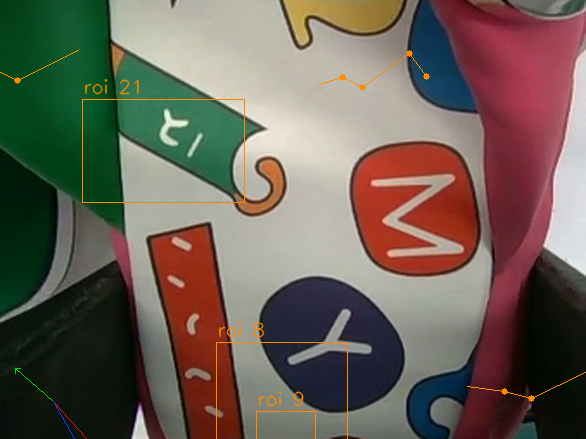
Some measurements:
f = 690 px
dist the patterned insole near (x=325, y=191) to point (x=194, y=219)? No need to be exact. 22 millimeters
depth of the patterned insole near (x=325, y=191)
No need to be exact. 109 millimeters
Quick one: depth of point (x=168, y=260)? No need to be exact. 117 millimeters
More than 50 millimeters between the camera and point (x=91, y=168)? yes
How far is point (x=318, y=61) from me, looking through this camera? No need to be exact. 103 millimeters
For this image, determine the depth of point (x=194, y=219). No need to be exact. 114 millimeters
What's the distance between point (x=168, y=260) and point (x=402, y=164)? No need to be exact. 42 millimeters
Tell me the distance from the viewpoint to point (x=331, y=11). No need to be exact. 101 millimeters
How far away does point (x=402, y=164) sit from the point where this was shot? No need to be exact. 106 millimeters
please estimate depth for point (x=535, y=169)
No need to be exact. 97 millimeters
